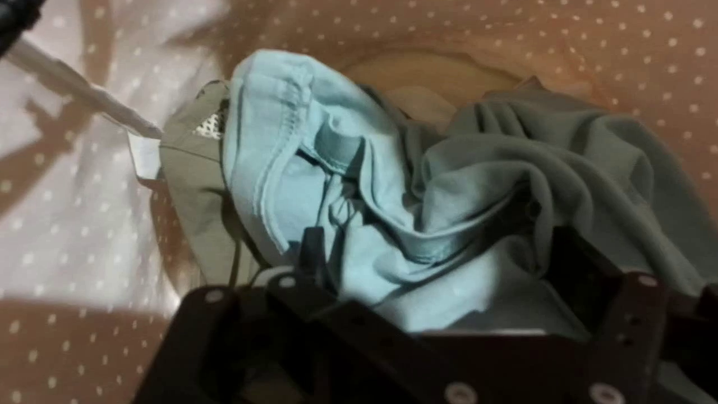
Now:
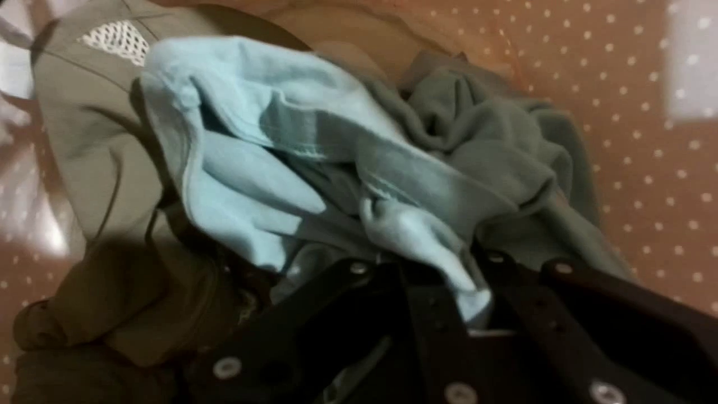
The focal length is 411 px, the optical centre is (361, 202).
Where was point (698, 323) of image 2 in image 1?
on the gripper
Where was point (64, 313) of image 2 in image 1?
hidden
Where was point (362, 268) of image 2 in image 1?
on the gripper
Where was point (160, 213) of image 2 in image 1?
hidden
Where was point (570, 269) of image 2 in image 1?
on the gripper
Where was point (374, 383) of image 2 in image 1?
on the gripper
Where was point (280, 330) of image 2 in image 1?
on the gripper
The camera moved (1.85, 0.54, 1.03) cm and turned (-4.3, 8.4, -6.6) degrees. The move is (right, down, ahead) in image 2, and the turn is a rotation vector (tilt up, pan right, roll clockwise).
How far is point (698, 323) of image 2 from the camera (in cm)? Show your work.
Match in image 1: it moves with the camera, so can't triangulate
Estimated depth ≈ 9.7 cm
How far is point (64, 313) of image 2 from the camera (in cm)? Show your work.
Match in image 1: hidden, so can't triangulate
Estimated depth ≈ 17.8 cm
